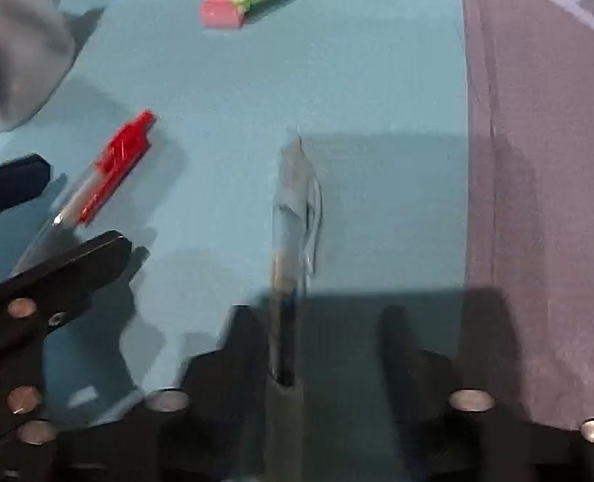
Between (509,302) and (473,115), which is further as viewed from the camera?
(473,115)

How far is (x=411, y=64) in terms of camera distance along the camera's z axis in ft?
0.563

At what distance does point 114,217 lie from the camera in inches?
6.36

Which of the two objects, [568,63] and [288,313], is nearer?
[288,313]

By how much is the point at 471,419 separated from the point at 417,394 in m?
0.012

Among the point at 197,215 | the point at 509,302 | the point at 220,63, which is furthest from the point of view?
the point at 220,63

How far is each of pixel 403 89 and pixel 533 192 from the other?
0.066m

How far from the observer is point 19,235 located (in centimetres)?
16.3

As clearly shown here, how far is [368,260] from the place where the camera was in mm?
148

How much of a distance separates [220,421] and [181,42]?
17.2cm

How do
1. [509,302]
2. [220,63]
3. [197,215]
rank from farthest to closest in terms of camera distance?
[220,63], [197,215], [509,302]

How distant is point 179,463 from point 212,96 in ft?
0.481

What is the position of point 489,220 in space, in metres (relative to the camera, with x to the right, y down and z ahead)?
(0.068, -0.006, 0.148)

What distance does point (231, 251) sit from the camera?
15.3 centimetres

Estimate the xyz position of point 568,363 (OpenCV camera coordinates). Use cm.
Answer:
(9.2, 4.4, 12.8)

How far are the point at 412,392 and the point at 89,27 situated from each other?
0.228 meters

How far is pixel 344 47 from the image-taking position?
0.581 feet

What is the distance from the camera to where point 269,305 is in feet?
0.478

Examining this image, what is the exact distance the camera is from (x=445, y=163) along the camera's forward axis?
6.15 inches

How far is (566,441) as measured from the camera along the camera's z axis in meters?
0.065

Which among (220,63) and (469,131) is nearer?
(469,131)

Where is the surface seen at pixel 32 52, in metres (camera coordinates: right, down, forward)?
(-0.123, -0.083, 0.164)

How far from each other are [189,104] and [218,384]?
0.126 m
